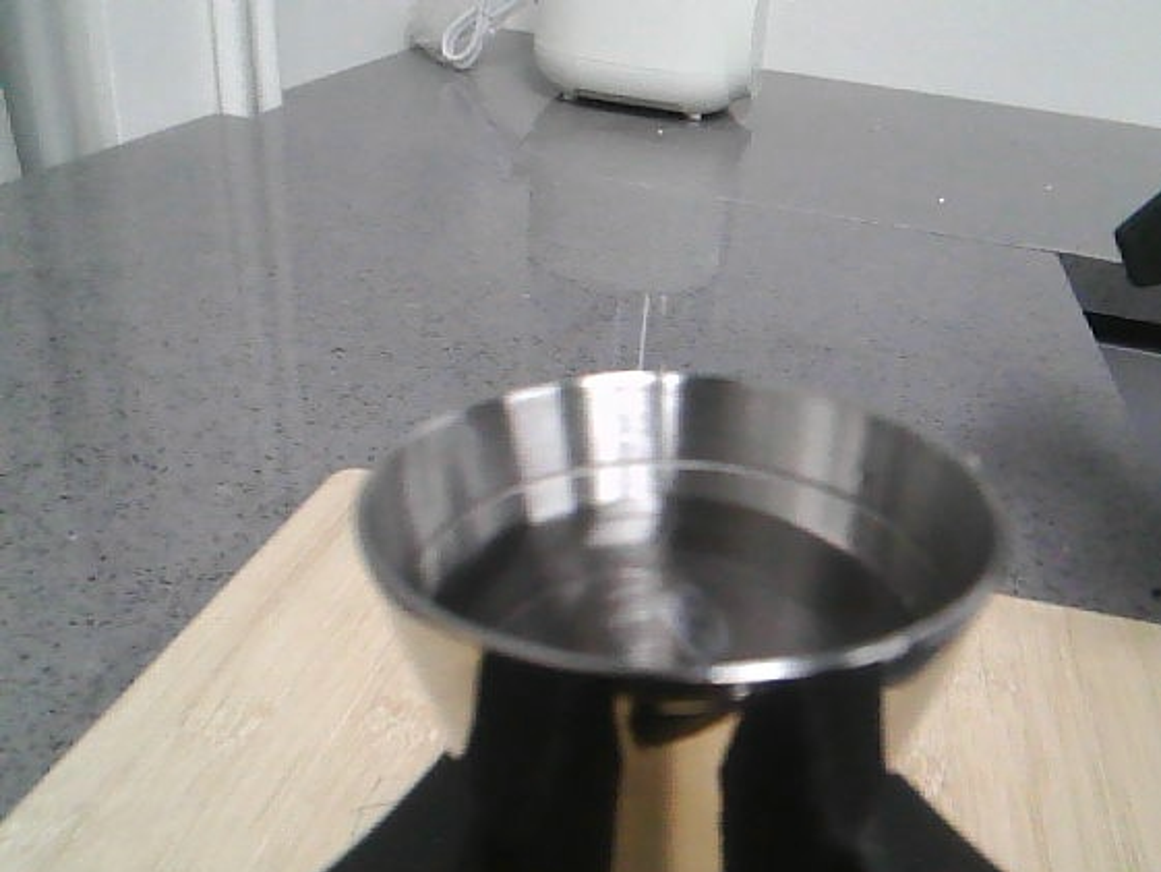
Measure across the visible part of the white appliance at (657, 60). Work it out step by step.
Real size ~ 20.6 cm
Edge pixels: (534, 60), (758, 60)
Size in the image = 758 - 534 = 224 px
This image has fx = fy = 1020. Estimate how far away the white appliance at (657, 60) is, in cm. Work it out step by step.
Distance from the camera = focal length * real size / size in the image = 1020 * 20.6 / 224 = 93.8 cm
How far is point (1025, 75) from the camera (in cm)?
122.8
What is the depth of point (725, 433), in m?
0.092
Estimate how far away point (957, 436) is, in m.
0.457
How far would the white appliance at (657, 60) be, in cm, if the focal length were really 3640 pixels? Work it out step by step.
Distance from the camera = focal length * real size / size in the image = 3640 * 20.6 / 224 = 334.8 cm
